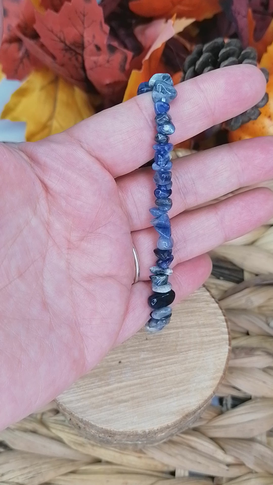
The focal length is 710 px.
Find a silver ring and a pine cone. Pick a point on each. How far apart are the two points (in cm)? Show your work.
Silver ring: pixel (136, 265), depth ≈ 31.4 cm
Pine cone: pixel (223, 59), depth ≈ 30.8 cm
Gap across the image ≈ 9.7 cm
Depth gap = 31.4 − 30.8 = 0.6 cm
Total distance = √(gap across the image² + depth gap²) = √(9.7² + 0.6²) = 9.7 cm
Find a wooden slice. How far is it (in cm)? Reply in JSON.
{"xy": [153, 379], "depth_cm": 31.1}
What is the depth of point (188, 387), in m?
0.310
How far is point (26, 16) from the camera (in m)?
0.309
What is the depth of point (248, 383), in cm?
33.5
